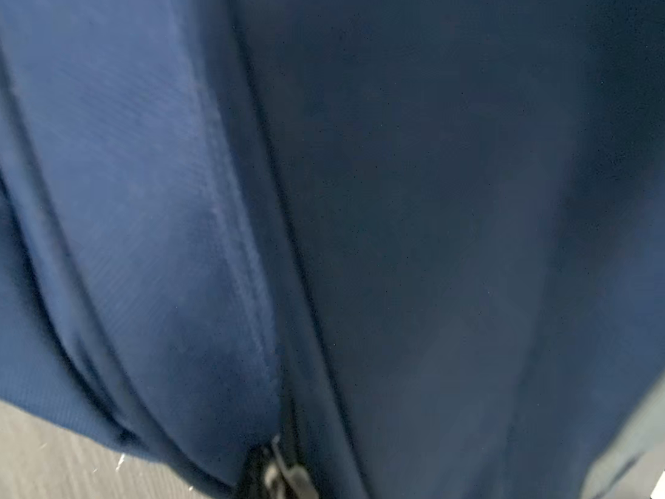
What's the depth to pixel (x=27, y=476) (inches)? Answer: Pixel (x=27, y=476) sits about 7.3 inches away.
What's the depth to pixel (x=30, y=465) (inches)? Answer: Pixel (x=30, y=465) sits about 7.3 inches away.
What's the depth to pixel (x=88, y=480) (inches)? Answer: Pixel (x=88, y=480) sits about 7.9 inches away.
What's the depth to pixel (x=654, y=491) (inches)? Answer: Pixel (x=654, y=491) sits about 20.3 inches away.
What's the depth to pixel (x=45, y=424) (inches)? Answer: Pixel (x=45, y=424) sits about 7.0 inches away.
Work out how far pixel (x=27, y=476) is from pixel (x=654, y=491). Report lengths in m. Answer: Close to 0.621 meters.
